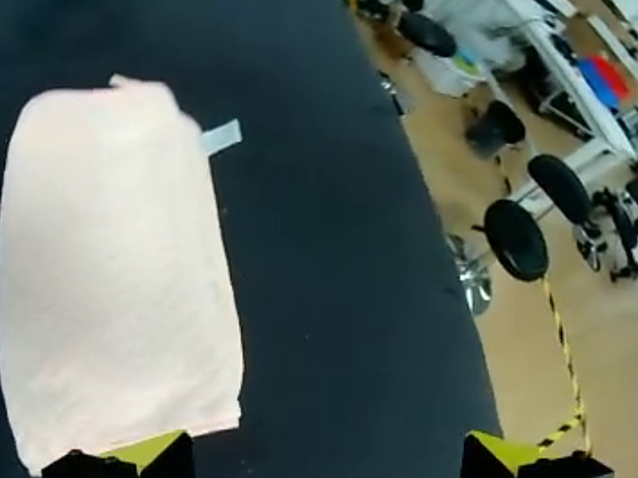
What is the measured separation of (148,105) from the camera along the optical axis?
0.35 metres

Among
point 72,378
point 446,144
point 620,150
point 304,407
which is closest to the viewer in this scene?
point 72,378

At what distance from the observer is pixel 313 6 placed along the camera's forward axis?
626 mm

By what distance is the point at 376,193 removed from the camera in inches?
17.76

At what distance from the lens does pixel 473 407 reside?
0.36 metres

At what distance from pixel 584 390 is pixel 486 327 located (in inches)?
29.88

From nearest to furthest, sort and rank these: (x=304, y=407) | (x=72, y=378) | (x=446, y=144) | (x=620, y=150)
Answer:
(x=72, y=378) → (x=304, y=407) → (x=620, y=150) → (x=446, y=144)

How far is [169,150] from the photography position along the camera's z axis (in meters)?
0.35

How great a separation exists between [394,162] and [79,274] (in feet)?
1.27

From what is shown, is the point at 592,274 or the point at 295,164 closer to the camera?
the point at 295,164

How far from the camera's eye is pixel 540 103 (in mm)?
2352

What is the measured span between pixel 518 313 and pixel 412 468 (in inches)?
54.46

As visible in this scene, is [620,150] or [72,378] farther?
[620,150]

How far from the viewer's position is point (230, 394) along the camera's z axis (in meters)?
0.26

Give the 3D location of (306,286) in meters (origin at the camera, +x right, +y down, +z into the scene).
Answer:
(-0.012, 0.045, 0.361)

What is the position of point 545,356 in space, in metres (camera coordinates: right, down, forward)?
(1.012, 0.484, 1.408)

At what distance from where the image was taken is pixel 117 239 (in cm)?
28.3

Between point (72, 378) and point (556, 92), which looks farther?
point (556, 92)

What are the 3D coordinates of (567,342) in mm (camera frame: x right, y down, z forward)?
(1209, 450, 1505)

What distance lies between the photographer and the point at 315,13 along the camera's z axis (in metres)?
0.61

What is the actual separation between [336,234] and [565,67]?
1.61 m

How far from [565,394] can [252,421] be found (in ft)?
5.53

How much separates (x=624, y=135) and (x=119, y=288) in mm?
1986
